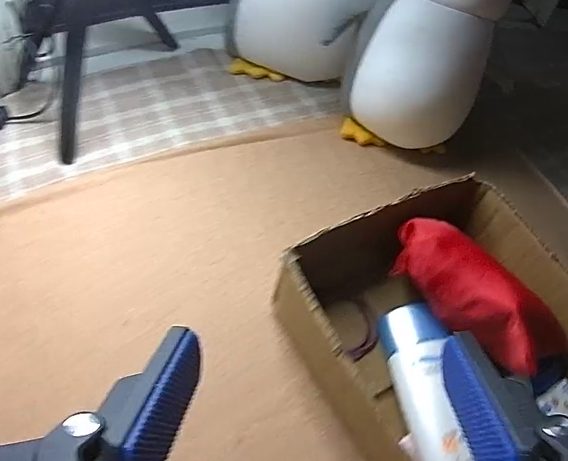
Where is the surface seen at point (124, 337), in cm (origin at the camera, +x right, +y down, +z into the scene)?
(-10.0, 6.7, 26.3)

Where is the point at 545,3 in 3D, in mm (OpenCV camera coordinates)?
(515, -453, 700)

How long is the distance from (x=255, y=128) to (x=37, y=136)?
0.201 metres

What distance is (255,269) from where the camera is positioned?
0.308 metres

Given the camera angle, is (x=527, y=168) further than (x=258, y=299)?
Yes

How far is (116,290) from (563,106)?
23.88 inches

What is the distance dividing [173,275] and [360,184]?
6.74 inches

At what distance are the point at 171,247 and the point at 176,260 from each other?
0.011m

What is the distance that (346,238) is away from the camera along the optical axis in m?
0.267

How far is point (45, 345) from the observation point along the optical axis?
0.818 ft

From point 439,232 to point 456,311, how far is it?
1.89 inches

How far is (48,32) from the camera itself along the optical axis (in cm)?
34.2

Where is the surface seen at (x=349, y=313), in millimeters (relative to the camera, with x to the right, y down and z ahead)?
(42, 54, 289)

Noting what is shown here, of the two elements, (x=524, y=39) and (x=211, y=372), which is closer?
(x=211, y=372)

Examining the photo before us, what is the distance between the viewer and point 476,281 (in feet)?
0.759

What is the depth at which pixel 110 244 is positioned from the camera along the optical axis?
30.0cm

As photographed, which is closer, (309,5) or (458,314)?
(458,314)

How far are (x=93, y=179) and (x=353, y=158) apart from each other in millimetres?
220

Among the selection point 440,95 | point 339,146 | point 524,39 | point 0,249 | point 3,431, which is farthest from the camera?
point 524,39

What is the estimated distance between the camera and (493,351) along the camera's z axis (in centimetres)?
22.8

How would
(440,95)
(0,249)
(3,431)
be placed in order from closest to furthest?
(3,431)
(0,249)
(440,95)

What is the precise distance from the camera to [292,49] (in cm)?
40.4

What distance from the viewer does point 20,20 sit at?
32.8 cm
